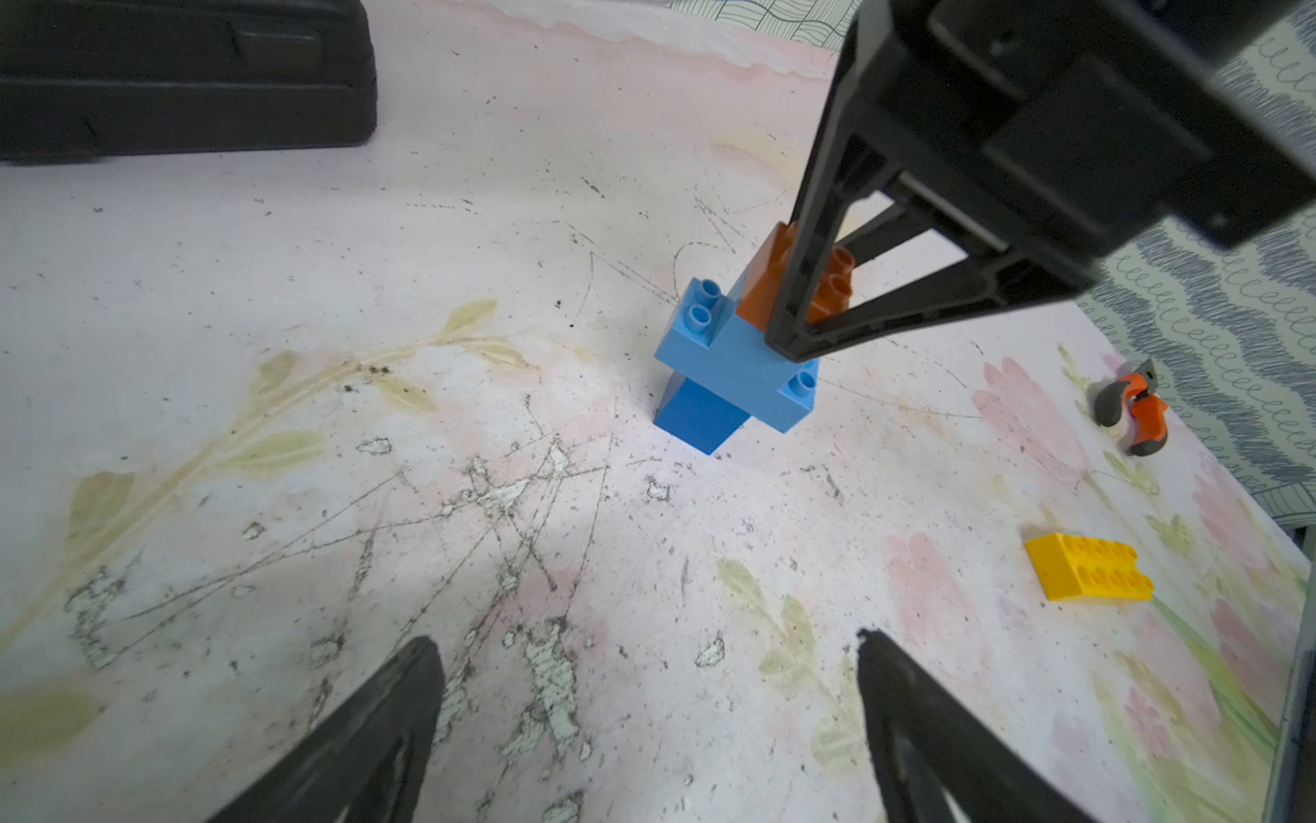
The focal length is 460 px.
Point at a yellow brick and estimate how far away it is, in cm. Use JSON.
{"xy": [1086, 567], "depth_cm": 25.7}
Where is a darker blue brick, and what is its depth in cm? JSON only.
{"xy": [695, 417], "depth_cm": 20.8}
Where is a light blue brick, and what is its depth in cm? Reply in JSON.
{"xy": [734, 363], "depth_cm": 17.6}
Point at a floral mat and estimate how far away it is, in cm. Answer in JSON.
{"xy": [285, 285], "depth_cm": 18.6}
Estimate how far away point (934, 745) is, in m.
0.071
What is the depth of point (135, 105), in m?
0.171
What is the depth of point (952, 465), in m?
0.288
